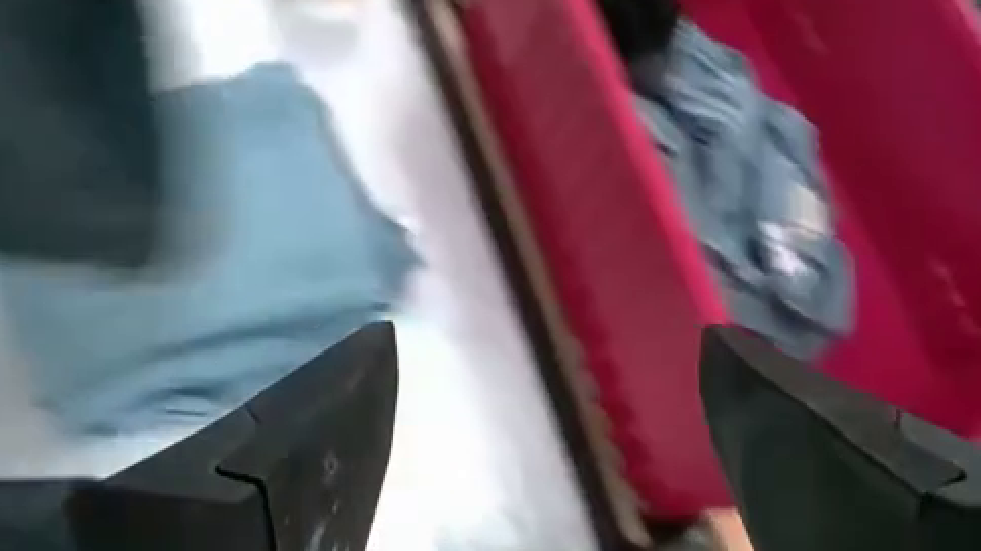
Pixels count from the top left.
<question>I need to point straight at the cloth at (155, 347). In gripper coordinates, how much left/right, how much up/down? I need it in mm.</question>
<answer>Left by 240 millimeters and down by 166 millimeters.</answer>
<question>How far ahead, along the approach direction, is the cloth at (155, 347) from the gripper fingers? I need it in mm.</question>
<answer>291 millimeters.</answer>
